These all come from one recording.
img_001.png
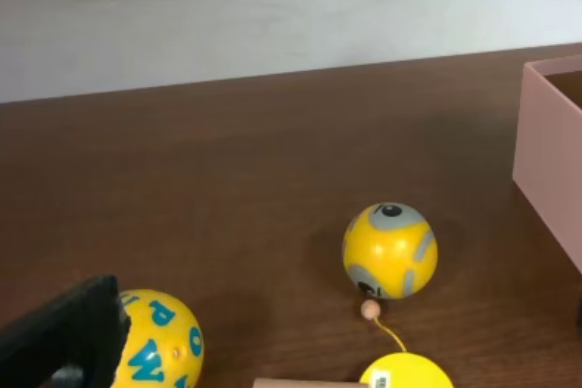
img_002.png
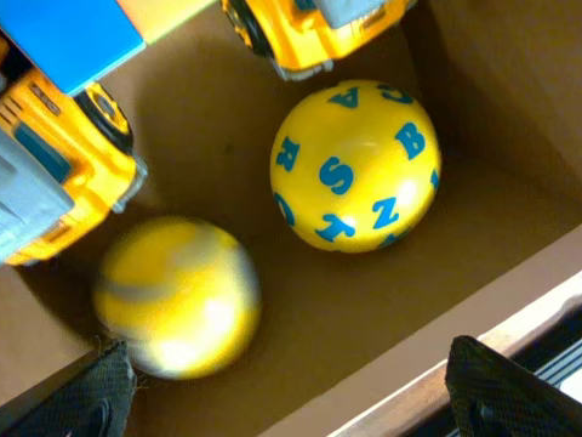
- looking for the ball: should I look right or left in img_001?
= right
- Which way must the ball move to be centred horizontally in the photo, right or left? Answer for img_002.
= right
